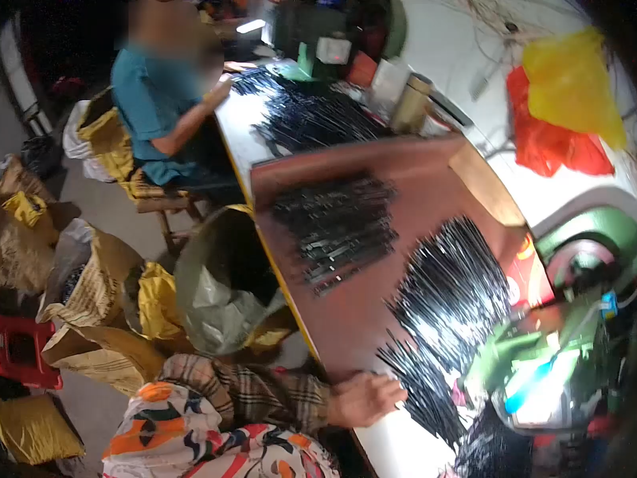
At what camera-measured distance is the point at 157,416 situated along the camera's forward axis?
12.3 cm

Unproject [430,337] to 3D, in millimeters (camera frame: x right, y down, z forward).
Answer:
(208, 174, 386)

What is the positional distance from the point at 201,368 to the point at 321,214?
0.306 m

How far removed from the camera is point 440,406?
32.7 centimetres

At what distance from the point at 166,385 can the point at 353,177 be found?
441 millimetres

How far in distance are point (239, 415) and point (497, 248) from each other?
2.398 ft

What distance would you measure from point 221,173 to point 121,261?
1.523ft

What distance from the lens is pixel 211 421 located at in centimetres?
17.4

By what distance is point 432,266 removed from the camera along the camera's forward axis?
439 millimetres

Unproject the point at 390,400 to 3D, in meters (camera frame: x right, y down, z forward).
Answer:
(0.109, 0.228, 0.285)

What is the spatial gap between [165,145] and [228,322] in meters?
0.514

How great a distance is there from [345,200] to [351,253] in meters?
0.098

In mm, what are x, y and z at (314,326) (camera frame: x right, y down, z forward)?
(-5, 142, 377)

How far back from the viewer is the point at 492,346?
377mm

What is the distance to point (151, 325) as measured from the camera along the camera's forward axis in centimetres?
40.5

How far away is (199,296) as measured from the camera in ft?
1.560

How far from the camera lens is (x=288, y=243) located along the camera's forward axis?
1.320 ft

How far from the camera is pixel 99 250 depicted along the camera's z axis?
518 mm
